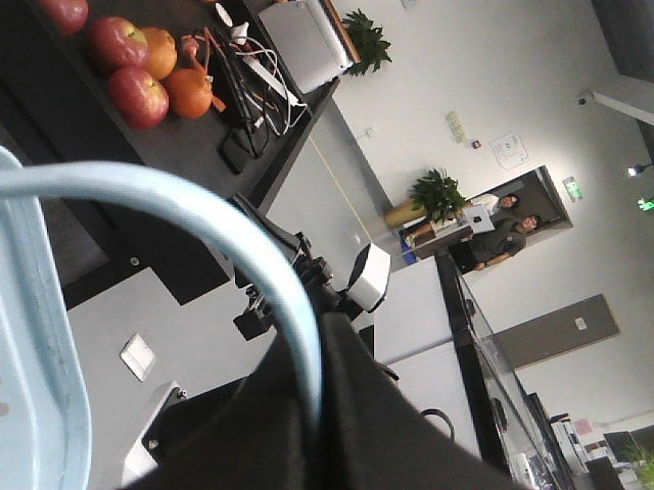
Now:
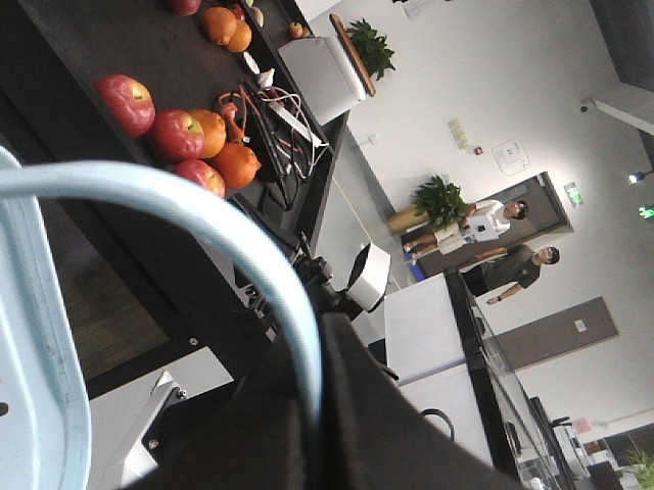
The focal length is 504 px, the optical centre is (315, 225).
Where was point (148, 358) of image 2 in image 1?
[89, 281]
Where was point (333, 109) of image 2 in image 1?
[315, 75]
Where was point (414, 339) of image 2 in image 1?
[403, 319]
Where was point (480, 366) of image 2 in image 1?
[467, 343]
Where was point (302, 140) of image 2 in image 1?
[278, 98]
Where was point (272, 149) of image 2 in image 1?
[238, 92]
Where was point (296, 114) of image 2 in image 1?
[273, 72]
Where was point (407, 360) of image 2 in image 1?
[393, 341]
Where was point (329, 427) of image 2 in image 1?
on the gripper
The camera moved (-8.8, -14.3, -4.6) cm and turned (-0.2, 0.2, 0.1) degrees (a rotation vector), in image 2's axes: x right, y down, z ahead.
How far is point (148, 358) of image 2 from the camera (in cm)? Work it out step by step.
Same point in image 1: (89, 281)
Lens distortion: small
Corrected for the turn = (89, 281) rotated by (0.2, -0.2, -0.1) degrees = (87, 280)
Disparity in y = 280 - 358 = -78 px
Pixels from centre = 280 - 225 = 55 px
Depth = (focal length · move down - pixels from centre · move ahead) / disparity = (504 · (-14.3) - 55 · (-4.6)) / (-78) = (-7207.2 - (-253)) / (-78) = -6954.2 / (-78) = 89.2 cm
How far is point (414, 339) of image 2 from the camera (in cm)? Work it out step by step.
Same point in image 1: (403, 319)
Lens distortion: small
Corrected for the turn = (403, 319) rotated by (0.2, -0.2, -0.1) degrees = (401, 317)
Disparity in y = 317 - 339 = -22 px
Pixels from centre = 317 - 225 = 92 px
Depth = (focal length · move down - pixels from centre · move ahead) / disparity = (504 · (-14.3) - 92 · (-4.6)) / (-22) = (-7207.2 - (-423.2)) / (-22) = -6784 / (-22) = 308.4 cm
